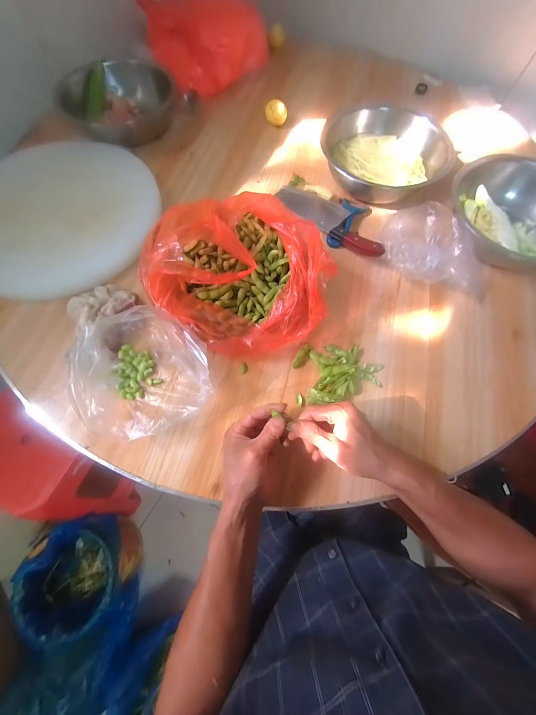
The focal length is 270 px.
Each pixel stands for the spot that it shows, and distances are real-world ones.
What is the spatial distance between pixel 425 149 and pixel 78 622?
150.6 cm

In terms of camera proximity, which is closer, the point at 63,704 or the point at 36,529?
the point at 63,704

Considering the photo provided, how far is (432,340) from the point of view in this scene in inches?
19.22

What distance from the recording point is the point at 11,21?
63.2cm

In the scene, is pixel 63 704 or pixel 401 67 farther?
pixel 401 67

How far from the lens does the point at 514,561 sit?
0.301 meters

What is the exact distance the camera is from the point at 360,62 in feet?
2.763

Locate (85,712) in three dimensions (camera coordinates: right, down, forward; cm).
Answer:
(-47.0, 91.5, 69.1)

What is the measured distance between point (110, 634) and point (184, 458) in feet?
2.477

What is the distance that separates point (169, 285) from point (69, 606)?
0.999 meters

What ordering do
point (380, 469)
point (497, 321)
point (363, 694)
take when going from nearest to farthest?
1. point (363, 694)
2. point (380, 469)
3. point (497, 321)

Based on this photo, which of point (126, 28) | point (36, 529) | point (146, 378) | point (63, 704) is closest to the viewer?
point (146, 378)

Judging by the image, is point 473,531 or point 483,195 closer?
point 473,531

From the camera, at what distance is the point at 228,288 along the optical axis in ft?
1.515

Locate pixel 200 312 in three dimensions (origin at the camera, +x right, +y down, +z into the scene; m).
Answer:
(-0.114, -0.076, 0.454)

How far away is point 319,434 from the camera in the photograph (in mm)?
328

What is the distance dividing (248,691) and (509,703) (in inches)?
8.23

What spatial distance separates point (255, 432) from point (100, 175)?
666 mm

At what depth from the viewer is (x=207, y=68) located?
2.323 feet

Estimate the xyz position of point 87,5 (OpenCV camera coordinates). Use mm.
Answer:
(-469, -916, 697)

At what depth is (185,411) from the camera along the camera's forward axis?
424 millimetres

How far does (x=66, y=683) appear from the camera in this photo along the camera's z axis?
2.305ft

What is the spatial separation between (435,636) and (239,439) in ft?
0.864
